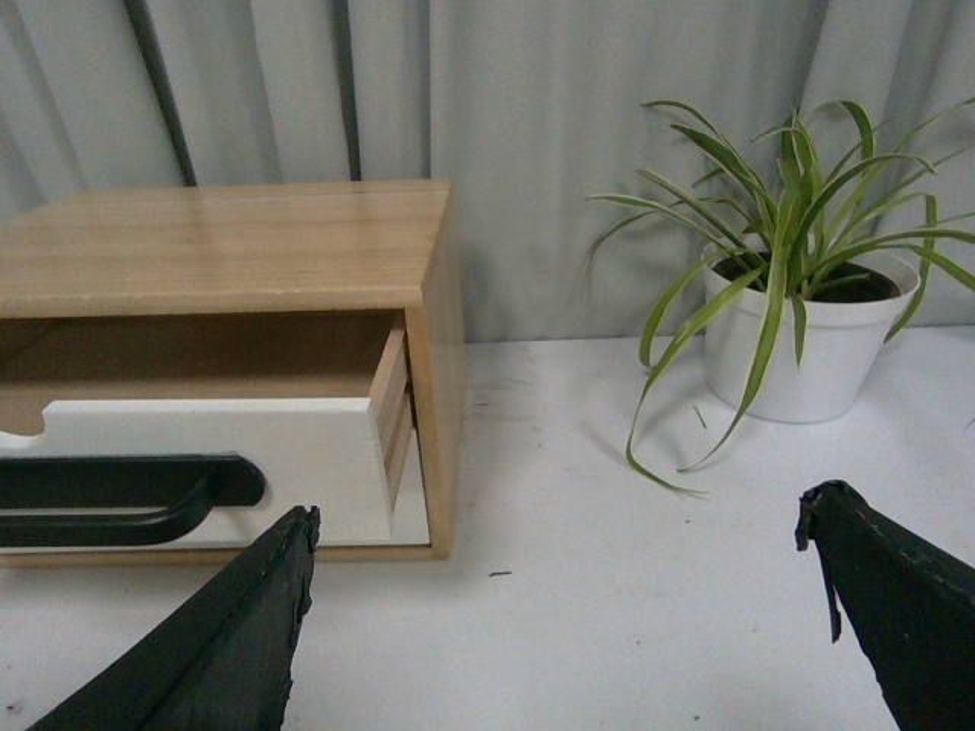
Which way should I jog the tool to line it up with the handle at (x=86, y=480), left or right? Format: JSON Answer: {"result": "left"}
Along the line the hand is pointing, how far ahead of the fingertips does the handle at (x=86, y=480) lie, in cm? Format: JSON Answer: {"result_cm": 12.5}
